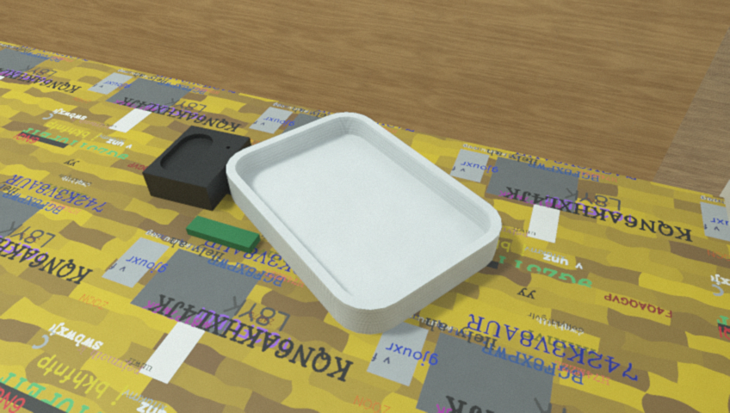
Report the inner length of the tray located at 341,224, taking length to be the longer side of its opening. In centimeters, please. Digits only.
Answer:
23.5
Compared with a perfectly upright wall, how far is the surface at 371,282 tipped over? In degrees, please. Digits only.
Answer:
90
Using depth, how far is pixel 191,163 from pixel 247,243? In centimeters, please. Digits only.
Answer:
12.6
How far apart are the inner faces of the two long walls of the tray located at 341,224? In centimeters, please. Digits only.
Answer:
16.0
